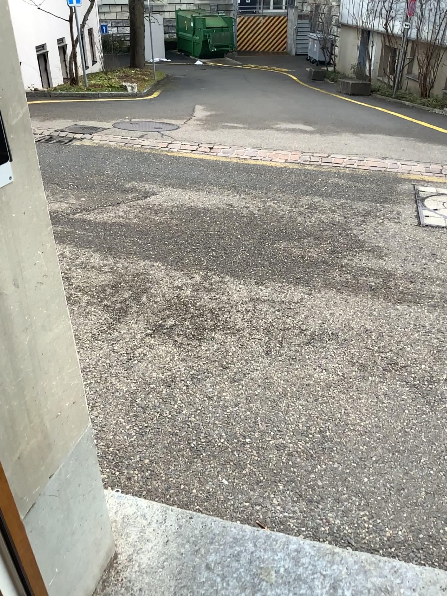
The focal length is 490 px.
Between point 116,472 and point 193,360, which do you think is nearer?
point 116,472

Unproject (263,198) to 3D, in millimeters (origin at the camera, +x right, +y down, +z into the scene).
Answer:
(385, -889, 4695)

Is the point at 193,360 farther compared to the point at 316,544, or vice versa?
the point at 193,360

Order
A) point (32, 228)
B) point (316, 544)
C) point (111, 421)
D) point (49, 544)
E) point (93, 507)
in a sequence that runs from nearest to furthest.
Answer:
point (32, 228) → point (49, 544) → point (93, 507) → point (316, 544) → point (111, 421)

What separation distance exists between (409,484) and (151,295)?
5.87ft

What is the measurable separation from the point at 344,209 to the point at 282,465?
3.05m

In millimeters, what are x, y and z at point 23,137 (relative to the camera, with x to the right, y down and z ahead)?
(-325, -251, 807)

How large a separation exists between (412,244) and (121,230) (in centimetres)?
229

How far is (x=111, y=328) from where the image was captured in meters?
2.74

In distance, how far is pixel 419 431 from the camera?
2.15 metres

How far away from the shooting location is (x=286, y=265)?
138 inches

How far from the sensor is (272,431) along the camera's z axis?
212 cm

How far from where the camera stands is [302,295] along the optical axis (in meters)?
3.13

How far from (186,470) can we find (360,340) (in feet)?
4.22

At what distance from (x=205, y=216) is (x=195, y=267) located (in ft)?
3.13

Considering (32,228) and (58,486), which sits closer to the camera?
(32,228)

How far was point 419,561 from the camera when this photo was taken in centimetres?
161

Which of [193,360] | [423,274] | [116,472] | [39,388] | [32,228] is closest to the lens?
[32,228]

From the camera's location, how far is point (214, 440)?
2066 mm

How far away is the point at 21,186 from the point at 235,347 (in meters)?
1.91

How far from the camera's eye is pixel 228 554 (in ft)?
4.92

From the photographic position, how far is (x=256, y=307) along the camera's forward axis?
2992mm

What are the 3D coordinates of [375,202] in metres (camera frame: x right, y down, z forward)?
(1.44, -0.84, 4.68)
